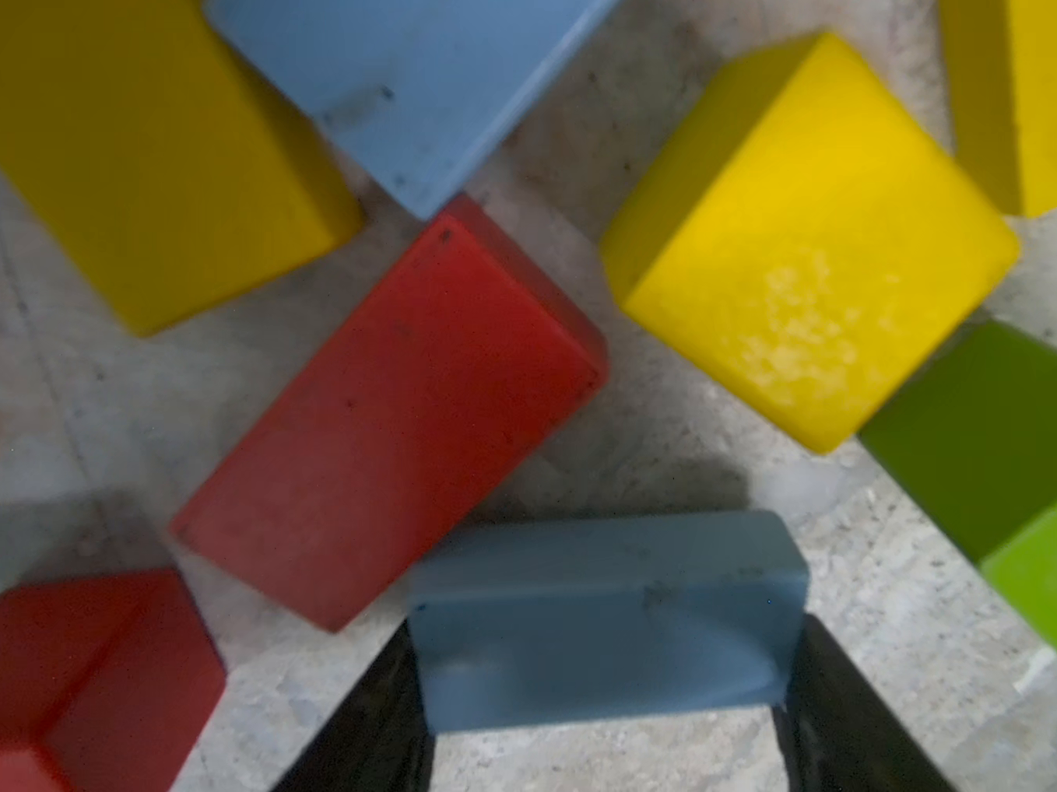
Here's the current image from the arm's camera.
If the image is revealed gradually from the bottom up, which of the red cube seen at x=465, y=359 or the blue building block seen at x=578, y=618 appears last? the red cube
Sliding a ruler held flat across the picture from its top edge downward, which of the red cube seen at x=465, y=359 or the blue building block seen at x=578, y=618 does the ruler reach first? the red cube
